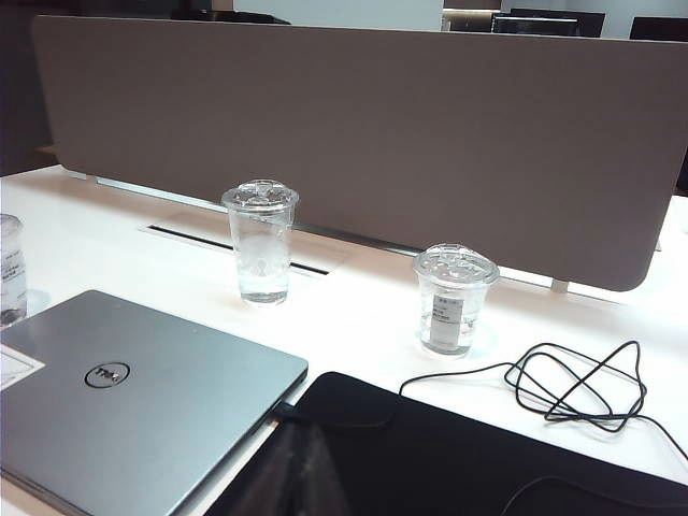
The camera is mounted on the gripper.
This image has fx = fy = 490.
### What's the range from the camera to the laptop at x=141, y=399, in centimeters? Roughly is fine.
45 centimeters

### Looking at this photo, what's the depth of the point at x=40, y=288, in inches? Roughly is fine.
26 inches

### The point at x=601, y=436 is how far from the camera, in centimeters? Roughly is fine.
46 centimeters

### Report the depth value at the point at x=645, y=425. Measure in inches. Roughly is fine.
19 inches

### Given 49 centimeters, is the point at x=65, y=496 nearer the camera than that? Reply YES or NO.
YES

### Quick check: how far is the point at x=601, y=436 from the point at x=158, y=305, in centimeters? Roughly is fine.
53 centimeters

